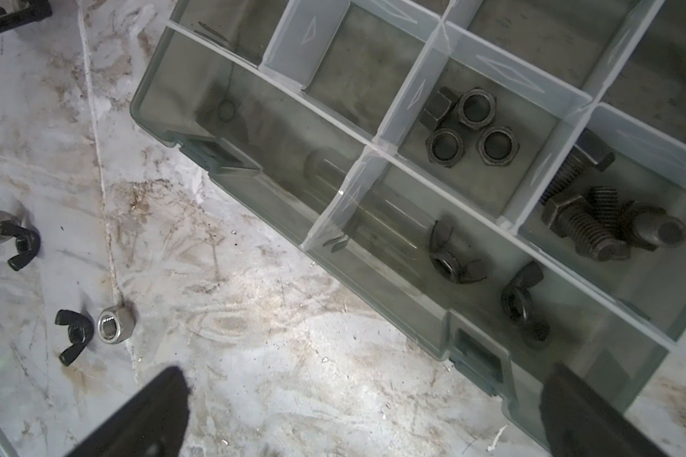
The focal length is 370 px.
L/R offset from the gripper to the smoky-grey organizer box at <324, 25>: left 2.2 cm
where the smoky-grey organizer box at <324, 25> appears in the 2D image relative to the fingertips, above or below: above
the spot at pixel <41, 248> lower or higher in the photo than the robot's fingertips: higher
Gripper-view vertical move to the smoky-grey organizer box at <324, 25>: up
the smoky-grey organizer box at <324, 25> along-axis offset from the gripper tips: 17.6 cm
